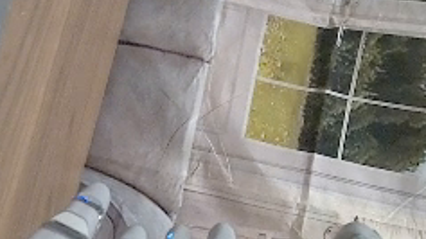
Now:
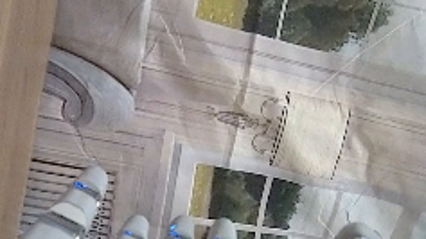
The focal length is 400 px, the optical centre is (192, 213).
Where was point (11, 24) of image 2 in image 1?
[34, 140]
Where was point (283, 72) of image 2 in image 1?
[347, 195]
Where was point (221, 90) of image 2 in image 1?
[275, 215]
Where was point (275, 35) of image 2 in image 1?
[337, 154]
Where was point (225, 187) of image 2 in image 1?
out of view
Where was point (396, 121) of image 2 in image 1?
out of view
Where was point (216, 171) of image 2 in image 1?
out of view
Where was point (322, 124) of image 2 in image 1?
out of view
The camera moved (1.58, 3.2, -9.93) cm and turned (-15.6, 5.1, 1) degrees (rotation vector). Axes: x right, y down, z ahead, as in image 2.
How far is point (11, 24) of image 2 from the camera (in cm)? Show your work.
Match in image 1: (34, 140)
Lens distortion: small, but non-square pixels can throw off triangulation
Depth ≈ 39.4 cm
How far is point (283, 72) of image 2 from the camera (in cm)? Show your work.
Match in image 1: (347, 195)
Lens distortion: small, but non-square pixels can throw off triangulation
Depth ≈ 60.5 cm
